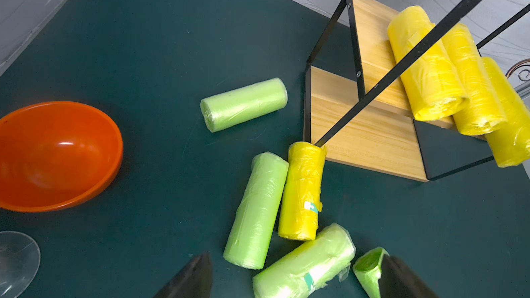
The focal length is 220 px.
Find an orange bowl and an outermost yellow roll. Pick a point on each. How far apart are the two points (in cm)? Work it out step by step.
Orange bowl: pixel (52, 149), depth ≈ 25.8 cm
Outermost yellow roll: pixel (521, 139), depth ≈ 25.3 cm
Difference in the image plane ≈ 53.5 cm
Depth difference = 25.8 − 25.3 = 0.5 cm
Total distance = √(difference in the image plane² + depth difference²) = √(53.5² + 0.5²) = 53.5 cm
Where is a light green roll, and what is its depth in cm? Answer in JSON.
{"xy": [319, 260], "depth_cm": 28.9}
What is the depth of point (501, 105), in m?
0.258
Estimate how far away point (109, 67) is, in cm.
33.7
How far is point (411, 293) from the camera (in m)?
0.070
